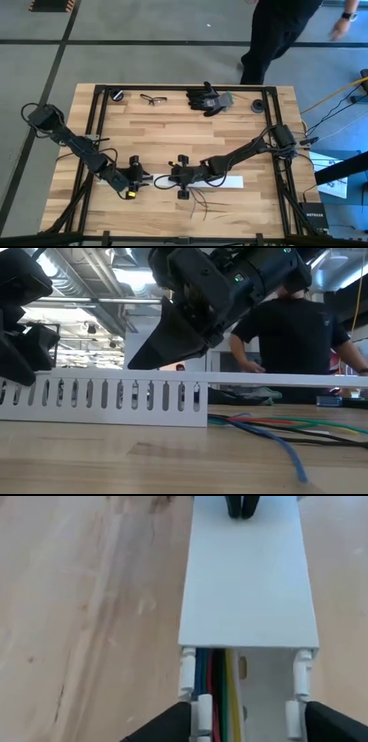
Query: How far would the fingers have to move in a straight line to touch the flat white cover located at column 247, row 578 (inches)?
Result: 2.2 inches.
